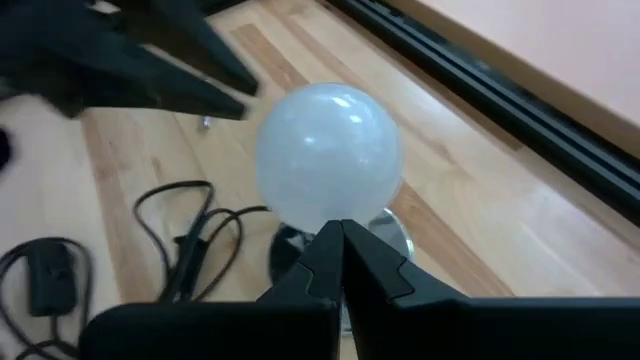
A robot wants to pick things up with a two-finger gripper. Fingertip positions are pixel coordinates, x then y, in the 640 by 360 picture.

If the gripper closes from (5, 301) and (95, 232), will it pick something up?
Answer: Yes

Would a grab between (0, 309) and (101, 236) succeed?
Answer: Yes

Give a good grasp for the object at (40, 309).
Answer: [[18, 290], [89, 247]]

